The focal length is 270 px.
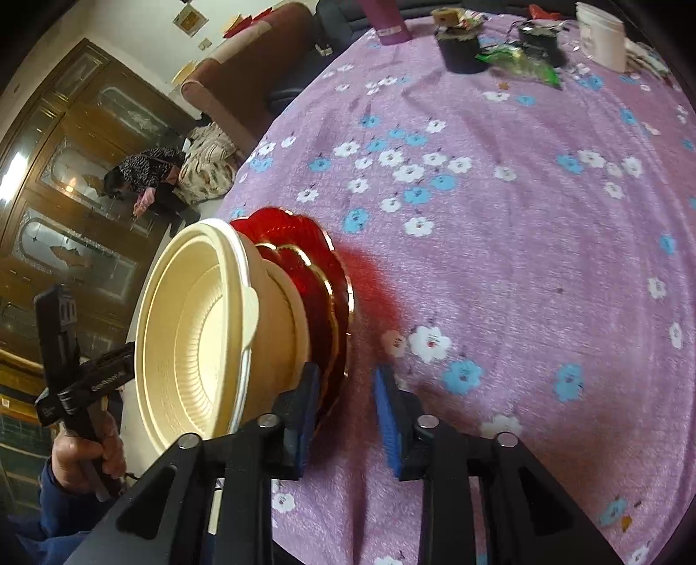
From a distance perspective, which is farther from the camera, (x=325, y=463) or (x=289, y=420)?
(x=325, y=463)

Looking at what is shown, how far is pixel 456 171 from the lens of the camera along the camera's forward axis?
0.615ft

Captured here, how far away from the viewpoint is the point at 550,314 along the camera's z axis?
0.129 meters

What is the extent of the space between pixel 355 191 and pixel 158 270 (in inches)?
7.03

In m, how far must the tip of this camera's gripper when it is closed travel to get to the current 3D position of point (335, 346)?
0.021

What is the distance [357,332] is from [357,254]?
61 millimetres

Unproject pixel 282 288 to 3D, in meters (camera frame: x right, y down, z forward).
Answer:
(-0.031, -0.006, 0.132)

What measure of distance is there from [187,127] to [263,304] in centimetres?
349.8

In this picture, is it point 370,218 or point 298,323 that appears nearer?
point 298,323

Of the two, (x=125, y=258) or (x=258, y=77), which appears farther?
(x=125, y=258)

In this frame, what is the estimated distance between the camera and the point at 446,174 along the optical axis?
0.191 metres

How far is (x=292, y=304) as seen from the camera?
134 millimetres

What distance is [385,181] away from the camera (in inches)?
8.53

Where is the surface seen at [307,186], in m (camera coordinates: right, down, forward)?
(-0.036, -0.113, 0.248)

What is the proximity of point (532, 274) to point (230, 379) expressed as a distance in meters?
0.178

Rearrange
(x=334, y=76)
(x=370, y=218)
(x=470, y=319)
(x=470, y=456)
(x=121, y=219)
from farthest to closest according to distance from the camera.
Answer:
(x=121, y=219)
(x=334, y=76)
(x=370, y=218)
(x=470, y=319)
(x=470, y=456)

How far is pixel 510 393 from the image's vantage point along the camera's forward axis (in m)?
0.128

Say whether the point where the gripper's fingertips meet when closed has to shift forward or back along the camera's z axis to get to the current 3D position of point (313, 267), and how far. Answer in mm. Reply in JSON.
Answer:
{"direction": "forward", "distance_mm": 40}

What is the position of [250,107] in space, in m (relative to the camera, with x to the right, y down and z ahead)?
(-0.463, -0.958, 1.017)

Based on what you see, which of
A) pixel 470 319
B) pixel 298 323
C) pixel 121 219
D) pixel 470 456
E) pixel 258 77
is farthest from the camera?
pixel 121 219

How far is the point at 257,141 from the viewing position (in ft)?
3.804

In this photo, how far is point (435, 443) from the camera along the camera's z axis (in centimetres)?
6.7

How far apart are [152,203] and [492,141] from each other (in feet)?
8.039

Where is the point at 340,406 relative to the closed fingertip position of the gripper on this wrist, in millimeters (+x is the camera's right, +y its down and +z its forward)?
(-3, 33, 36)

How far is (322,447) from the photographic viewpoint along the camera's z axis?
0.522ft

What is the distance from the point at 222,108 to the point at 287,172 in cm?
111.5

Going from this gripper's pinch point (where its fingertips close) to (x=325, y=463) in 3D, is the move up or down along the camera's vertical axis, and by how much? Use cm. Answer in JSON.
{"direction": "down", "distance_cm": 7.3}
